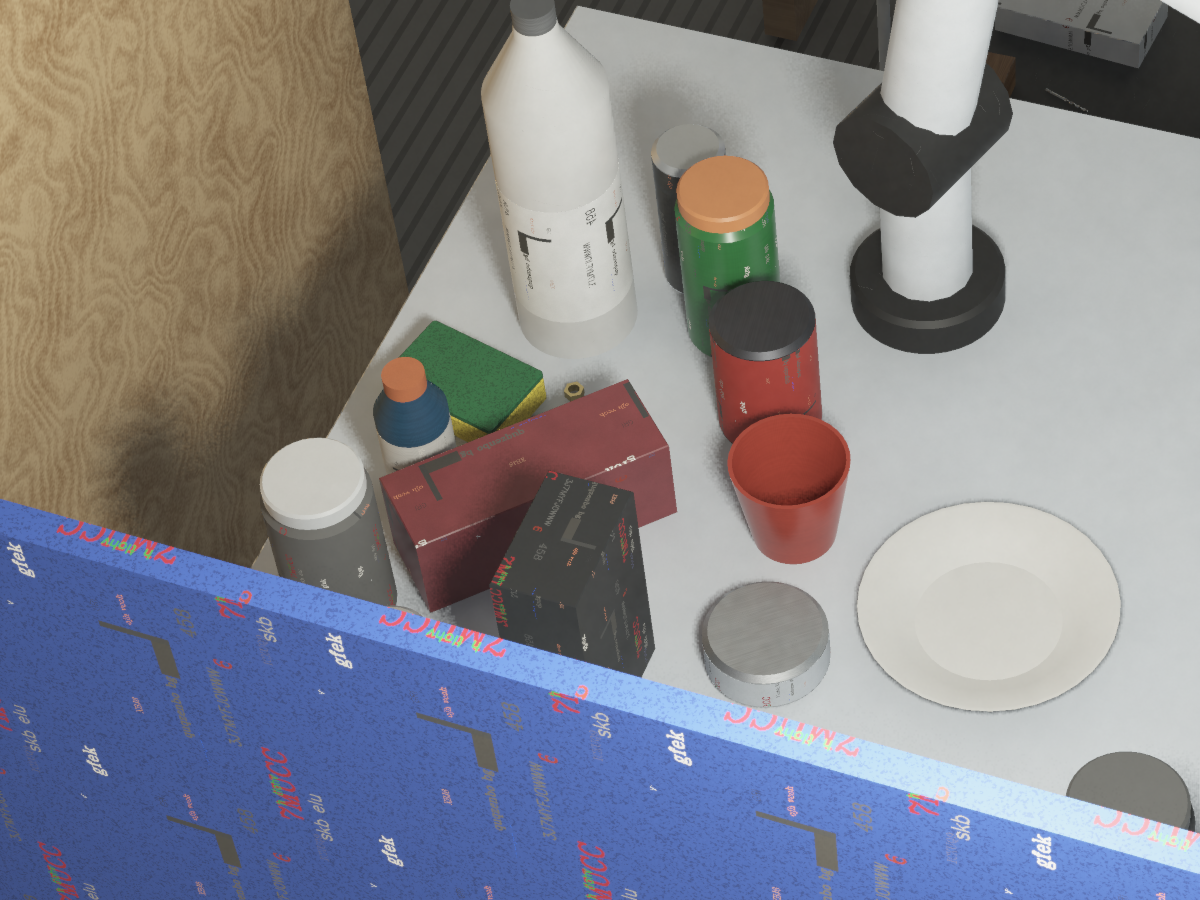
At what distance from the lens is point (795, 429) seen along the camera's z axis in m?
2.328

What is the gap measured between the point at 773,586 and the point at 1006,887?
740 mm

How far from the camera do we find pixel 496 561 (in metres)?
2.330

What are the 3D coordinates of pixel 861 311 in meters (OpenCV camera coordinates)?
(0.189, -0.100, 2.451)

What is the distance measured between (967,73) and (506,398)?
0.412 meters

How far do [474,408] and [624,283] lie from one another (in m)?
0.144

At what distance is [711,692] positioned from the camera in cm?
227.5

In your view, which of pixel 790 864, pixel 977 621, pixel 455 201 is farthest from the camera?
pixel 455 201

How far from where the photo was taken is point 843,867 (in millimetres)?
1597

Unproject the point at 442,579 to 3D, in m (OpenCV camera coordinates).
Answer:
(-0.108, 0.089, 2.319)

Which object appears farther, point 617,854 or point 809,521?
point 809,521

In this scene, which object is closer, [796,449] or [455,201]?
[796,449]

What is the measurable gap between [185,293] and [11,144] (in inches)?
13.29

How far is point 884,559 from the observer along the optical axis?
230.7cm

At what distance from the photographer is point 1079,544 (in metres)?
2.300

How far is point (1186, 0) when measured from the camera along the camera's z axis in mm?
2023

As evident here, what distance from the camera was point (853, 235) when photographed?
252.9cm
